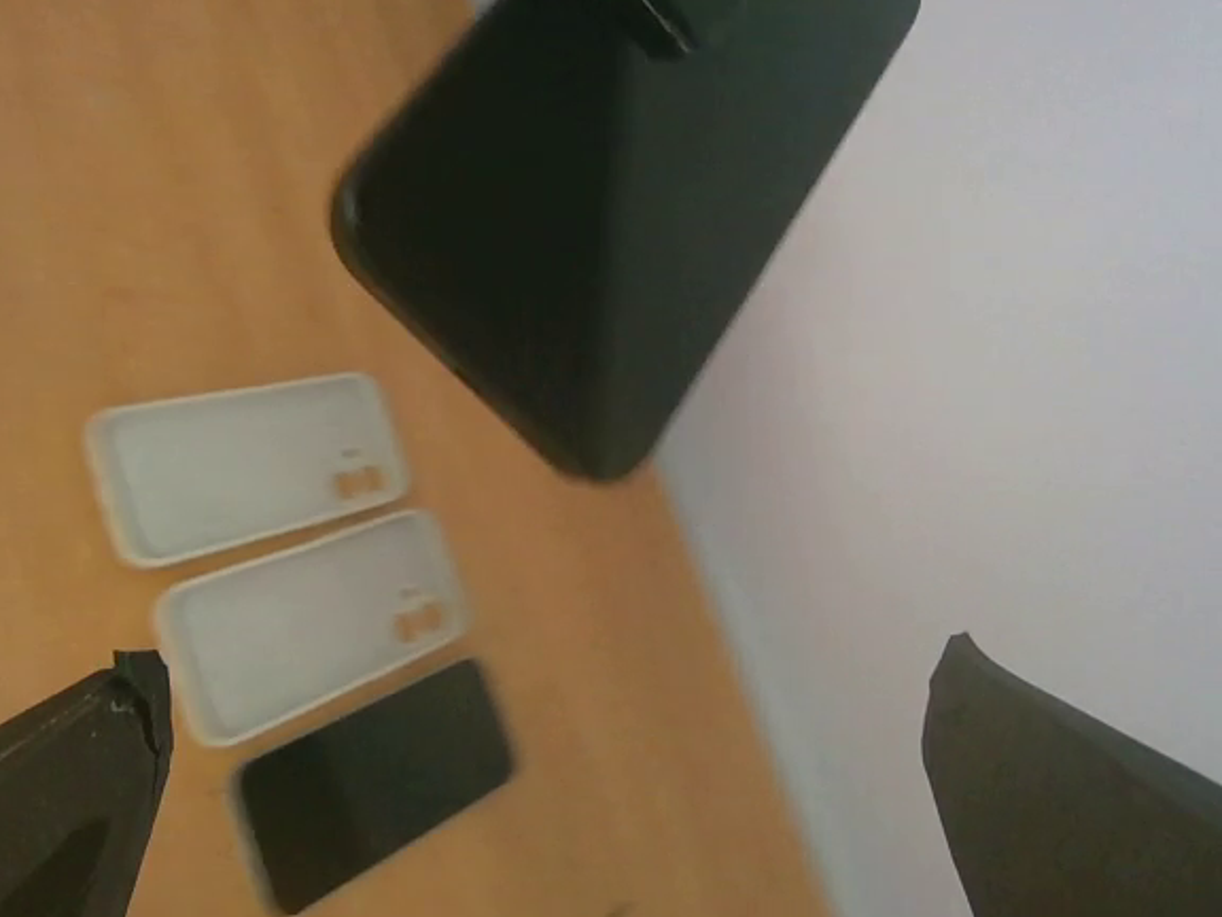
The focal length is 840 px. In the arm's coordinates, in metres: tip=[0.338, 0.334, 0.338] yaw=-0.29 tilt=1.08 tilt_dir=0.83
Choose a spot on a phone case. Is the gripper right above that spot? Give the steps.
Phone case: at (629, 192)
Going straight down, the gripper lands at: (19, 794)
Gap right in the image ≈ 0.017 m
Gap up in the image ≈ 0.084 m
Image right, in the arm's axes = (cos(yaw), sin(yaw)) = (cos(-0.29), sin(-0.29)) = (0.958, -0.286)
Image up, in the arm's axes = (-sin(yaw), cos(yaw)) = (0.286, 0.958)
Move = gap right · image right + gap up · image up = 0.017 · (0.958, -0.286) + 0.084 · (0.286, 0.958) = (0.040, 0.076) m
Target = tip + move = (0.338, 0.334) + (0.040, 0.076) = (0.378, 0.410) m
Distance to move = √(0.040² + 0.076²) = 0.086 m
Lined up (within 0.02 m)? 0.086 ≥ 0.02, so no
